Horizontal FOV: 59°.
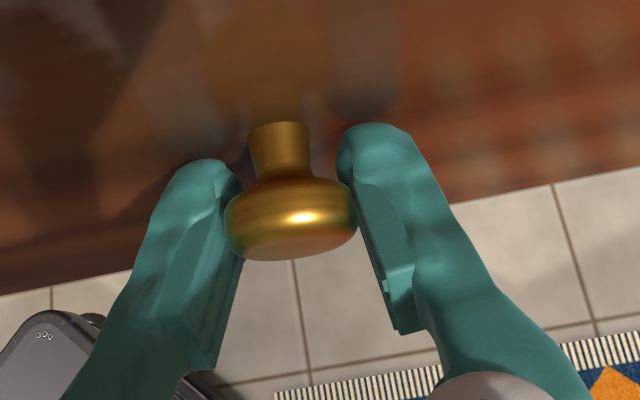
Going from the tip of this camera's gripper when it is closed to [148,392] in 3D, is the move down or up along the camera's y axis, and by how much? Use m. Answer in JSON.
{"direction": "down", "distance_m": 0.032}

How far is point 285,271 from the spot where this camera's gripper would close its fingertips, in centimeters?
73.2

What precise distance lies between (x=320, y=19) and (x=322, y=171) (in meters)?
0.062

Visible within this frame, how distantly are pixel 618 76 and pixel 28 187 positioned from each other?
0.411 ft

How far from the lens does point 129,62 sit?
0.082 meters

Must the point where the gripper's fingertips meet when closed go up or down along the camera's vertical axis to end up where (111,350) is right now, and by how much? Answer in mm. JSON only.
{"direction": "down", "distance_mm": 27}

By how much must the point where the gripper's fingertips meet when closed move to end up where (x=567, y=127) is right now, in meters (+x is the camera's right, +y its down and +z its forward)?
(0.067, -0.015, 0.016)

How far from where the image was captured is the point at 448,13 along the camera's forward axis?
0.084 m

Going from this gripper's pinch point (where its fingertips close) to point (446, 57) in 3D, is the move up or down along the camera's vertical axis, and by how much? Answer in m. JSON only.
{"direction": "up", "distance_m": 0.021}

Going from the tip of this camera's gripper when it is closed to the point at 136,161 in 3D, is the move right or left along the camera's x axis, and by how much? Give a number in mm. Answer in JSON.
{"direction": "left", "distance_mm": 32}

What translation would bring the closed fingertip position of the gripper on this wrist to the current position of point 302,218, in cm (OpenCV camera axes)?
(0.3, 0.6, -2.6)

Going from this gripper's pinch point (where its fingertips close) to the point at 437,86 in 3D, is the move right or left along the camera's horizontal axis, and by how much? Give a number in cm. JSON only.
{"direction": "right", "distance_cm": 2.8}

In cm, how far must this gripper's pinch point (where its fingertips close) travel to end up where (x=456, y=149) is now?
4.5

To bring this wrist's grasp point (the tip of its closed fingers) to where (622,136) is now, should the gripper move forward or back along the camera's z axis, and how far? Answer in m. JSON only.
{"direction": "forward", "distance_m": 0.029}

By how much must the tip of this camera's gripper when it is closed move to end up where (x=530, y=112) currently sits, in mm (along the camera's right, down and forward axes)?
(53, -16, 3)

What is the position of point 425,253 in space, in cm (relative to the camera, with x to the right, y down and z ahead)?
(1.6, 0.8, 8.7)

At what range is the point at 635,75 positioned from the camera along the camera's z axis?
116 mm

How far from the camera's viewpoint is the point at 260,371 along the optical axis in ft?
2.663

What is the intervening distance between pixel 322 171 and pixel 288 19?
0.209 feet

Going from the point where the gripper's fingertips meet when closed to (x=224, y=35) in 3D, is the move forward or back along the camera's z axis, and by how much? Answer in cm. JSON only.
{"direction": "back", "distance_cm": 4.3}
